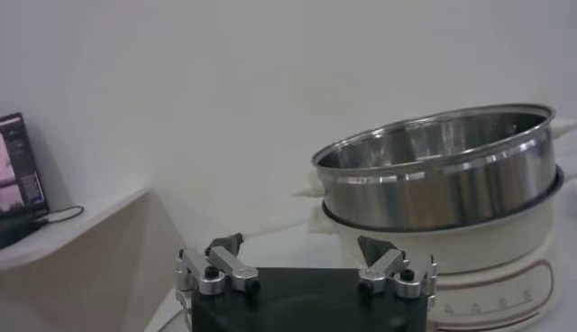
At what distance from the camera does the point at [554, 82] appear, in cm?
Its depth is about 66.7 centimetres.
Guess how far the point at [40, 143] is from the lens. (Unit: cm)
About 73.4 centimetres.
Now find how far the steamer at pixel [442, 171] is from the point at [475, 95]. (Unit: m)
Roughly 0.509 metres.
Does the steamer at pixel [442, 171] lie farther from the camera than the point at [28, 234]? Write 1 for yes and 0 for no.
0
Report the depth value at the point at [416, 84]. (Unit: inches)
The depth is 26.9 inches.
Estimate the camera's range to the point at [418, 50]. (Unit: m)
0.665 metres.
